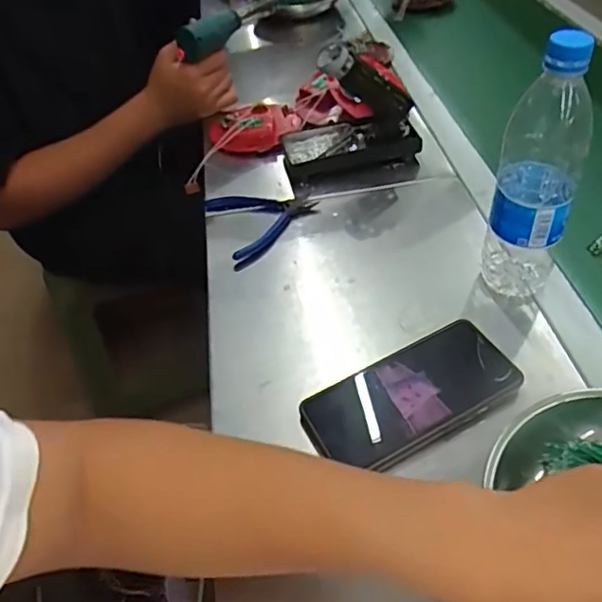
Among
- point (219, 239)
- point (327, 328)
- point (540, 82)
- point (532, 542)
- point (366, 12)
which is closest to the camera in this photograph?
point (532, 542)

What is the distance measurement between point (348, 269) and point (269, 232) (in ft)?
0.339

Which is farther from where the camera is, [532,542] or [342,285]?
[342,285]

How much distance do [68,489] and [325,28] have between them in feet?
3.363

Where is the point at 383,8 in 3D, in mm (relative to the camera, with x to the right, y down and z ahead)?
(182, -647, 1222)

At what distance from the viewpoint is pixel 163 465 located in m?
0.329

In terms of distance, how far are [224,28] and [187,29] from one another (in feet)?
0.161

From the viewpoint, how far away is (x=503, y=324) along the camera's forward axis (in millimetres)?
560

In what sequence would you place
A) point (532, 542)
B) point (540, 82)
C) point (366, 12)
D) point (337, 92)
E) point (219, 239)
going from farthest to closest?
point (366, 12), point (337, 92), point (219, 239), point (540, 82), point (532, 542)

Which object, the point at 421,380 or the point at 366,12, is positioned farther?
the point at 366,12

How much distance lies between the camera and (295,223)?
637mm

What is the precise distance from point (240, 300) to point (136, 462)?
0.250 meters

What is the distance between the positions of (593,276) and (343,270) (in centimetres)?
24.5

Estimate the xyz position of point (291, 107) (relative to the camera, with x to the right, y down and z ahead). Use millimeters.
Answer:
(-13, -265, 772)

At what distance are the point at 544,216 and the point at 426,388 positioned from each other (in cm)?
16.8

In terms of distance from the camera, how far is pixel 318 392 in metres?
0.466

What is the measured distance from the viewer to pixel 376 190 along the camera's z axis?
0.660 m

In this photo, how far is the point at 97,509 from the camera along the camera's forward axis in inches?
12.72

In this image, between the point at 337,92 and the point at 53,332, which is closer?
the point at 337,92

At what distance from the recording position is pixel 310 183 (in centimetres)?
68.2

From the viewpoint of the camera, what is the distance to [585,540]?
10.42 inches

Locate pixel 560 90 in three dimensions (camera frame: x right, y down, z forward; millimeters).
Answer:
(188, -152, 397)

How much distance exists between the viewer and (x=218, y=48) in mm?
771
